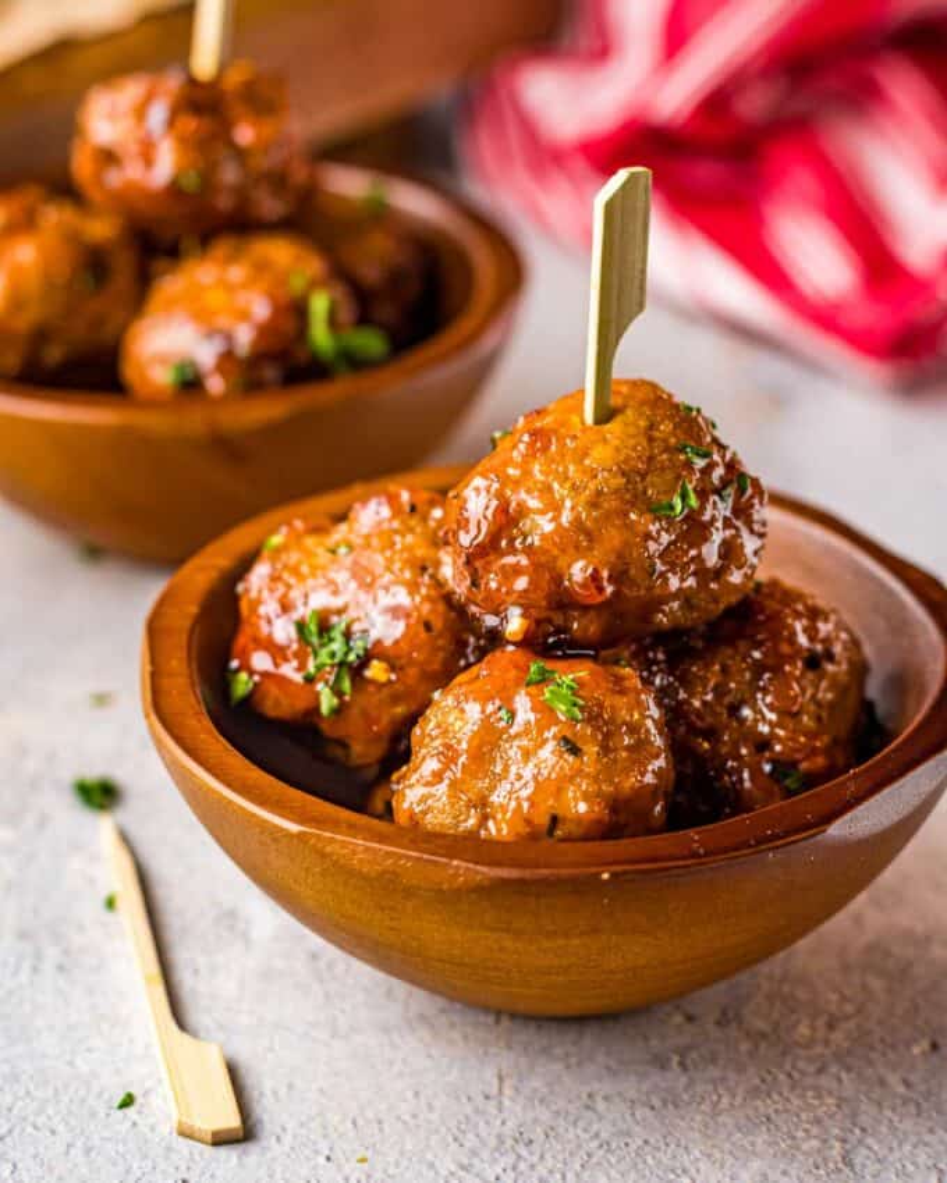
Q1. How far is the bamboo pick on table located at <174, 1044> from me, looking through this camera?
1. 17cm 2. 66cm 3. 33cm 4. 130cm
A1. 3

